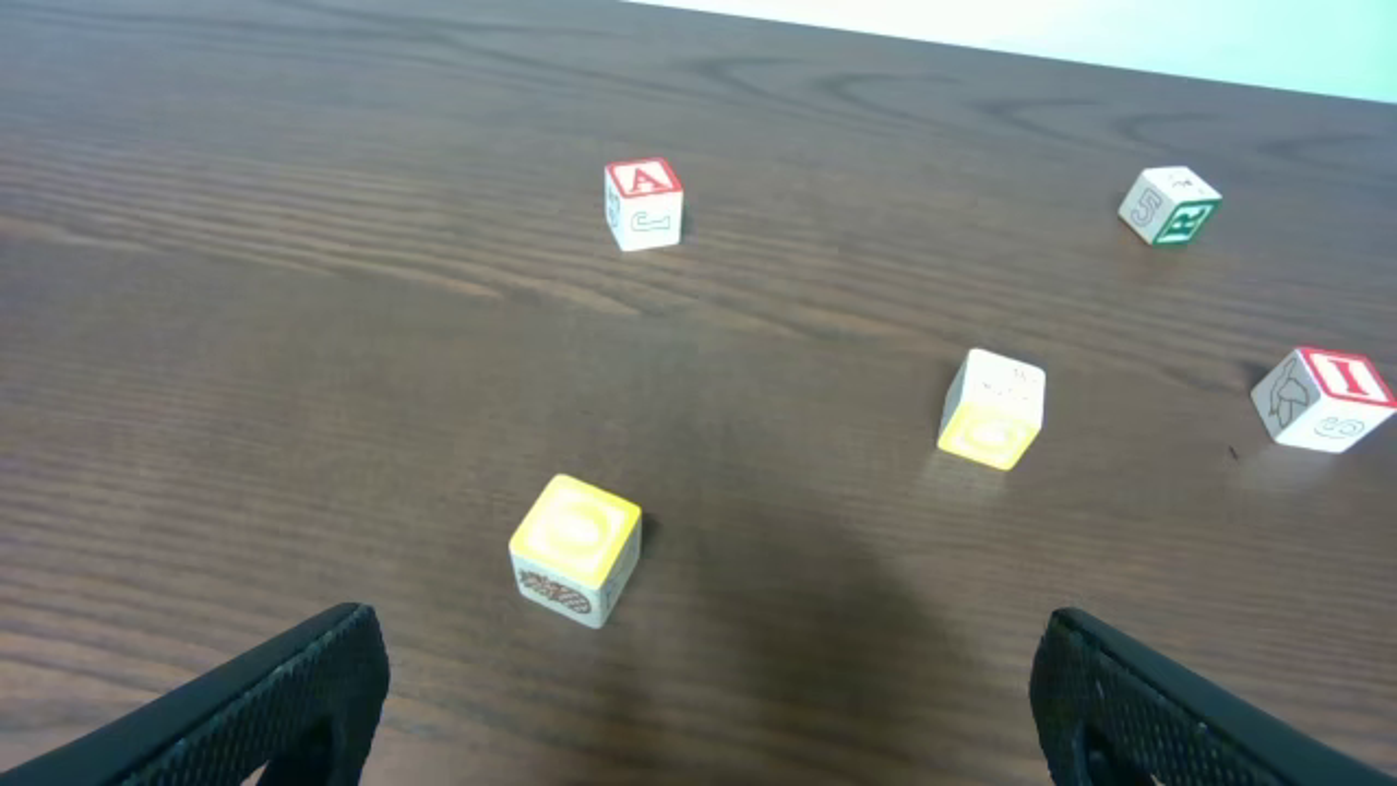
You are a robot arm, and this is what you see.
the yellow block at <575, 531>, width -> Approximately 29 mm
